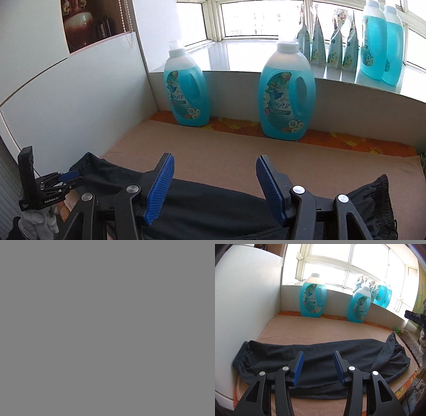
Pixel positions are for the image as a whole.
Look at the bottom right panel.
Operator: Pixel 365,303 is less than 10 inches from camera, true? Write 1 for yes and 0 for no.
Robot: 0
Operator: Estimate how far from the lens pixel 354,300 is. Use inches. Reply in plain English.
Robot: I'd estimate 19.1 inches.
Operator: Compute the norm of the vector from pixel 354,300 to pixel 263,284. Use inches. Reply in plain English.
Robot: roughly 20.9 inches
Operator: i need the depth for pixel 304,343
Use inches. Reply in plain English.
Robot: About 12.0 inches from the camera.
